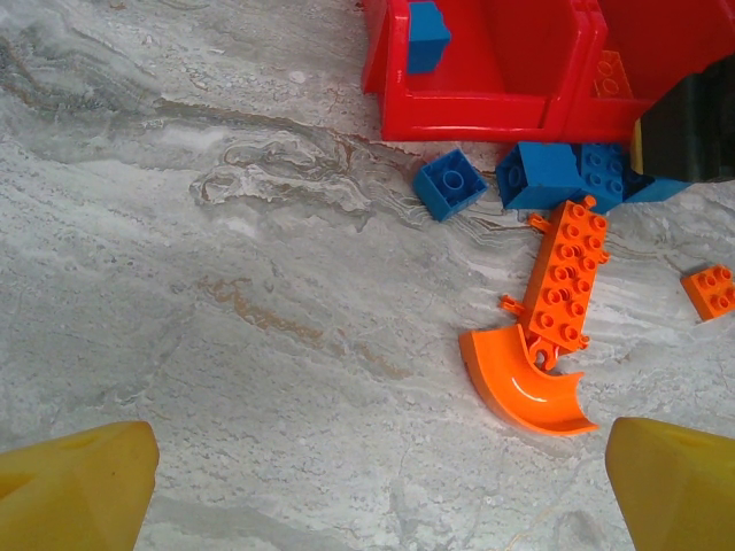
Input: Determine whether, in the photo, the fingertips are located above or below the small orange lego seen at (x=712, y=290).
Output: below
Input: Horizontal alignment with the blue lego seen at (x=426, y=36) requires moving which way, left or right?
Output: right
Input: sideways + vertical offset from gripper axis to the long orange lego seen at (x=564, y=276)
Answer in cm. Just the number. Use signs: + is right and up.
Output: +11.2, -4.4
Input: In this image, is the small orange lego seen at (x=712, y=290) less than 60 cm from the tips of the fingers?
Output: yes
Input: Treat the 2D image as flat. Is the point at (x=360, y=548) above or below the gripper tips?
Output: below
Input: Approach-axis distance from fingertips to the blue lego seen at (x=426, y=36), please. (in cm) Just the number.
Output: 26.0
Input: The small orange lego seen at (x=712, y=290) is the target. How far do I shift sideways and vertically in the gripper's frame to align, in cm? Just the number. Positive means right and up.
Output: +22.9, -6.9
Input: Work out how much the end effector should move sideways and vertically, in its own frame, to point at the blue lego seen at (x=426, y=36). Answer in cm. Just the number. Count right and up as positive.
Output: +3.0, +8.7
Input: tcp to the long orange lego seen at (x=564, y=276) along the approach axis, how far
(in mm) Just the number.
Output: 176
